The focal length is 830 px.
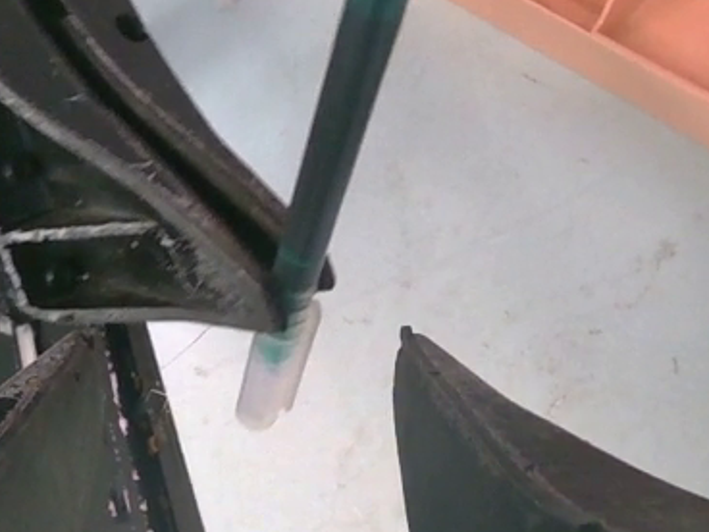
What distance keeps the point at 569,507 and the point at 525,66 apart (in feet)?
1.412

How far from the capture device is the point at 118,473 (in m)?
0.451

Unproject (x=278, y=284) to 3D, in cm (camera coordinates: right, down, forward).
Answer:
(-1.7, 0.4, 17.6)

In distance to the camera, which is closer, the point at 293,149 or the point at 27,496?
the point at 27,496

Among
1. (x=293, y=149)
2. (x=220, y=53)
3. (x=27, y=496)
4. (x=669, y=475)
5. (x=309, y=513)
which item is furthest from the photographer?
(x=220, y=53)

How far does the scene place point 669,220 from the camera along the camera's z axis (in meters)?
0.423

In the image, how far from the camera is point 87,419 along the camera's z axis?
0.415 feet

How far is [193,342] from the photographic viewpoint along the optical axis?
0.472 meters

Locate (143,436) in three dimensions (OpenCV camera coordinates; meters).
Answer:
(-0.119, 0.096, 0.459)

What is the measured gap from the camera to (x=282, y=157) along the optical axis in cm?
50.3

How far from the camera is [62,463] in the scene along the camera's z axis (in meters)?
0.109

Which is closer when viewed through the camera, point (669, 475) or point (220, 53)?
point (669, 475)

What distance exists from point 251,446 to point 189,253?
0.275 m

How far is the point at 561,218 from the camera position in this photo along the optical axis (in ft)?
1.440

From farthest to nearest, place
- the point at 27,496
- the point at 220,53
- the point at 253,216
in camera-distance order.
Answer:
the point at 220,53, the point at 253,216, the point at 27,496

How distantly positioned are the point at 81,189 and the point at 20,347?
343 millimetres

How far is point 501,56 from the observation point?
0.485 metres

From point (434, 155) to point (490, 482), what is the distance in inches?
15.48

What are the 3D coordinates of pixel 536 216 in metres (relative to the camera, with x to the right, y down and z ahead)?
(0.092, -0.026, 0.443)

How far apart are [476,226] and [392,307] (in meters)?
0.062

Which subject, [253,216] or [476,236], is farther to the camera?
[476,236]

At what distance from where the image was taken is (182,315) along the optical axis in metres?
0.193

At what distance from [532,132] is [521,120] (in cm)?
1.0
